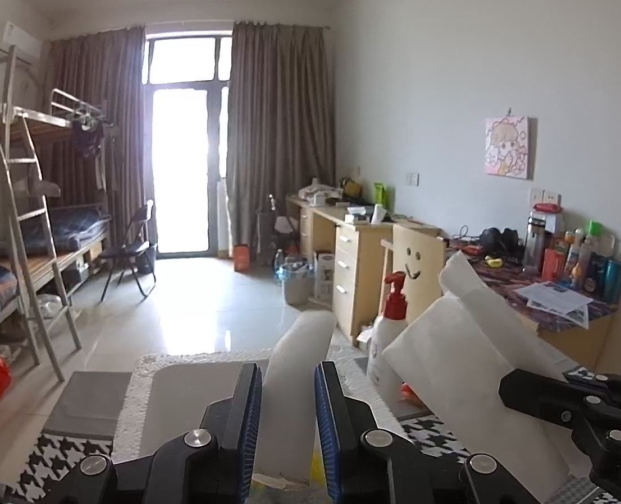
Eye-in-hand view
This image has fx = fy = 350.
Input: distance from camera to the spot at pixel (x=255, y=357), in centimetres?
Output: The camera is 26.3 centimetres from the spot at pixel (x=255, y=357).
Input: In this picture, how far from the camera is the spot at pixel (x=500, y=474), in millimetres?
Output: That's 59 millimetres.
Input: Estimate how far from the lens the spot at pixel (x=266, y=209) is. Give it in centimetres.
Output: 344.7 centimetres from the camera.
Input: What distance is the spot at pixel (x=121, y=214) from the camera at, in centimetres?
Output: Looks like 326.8 centimetres.
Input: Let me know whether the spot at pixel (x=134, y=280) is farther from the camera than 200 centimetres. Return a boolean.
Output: true
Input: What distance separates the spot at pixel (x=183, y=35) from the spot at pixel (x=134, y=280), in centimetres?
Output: I get 280.9 centimetres.
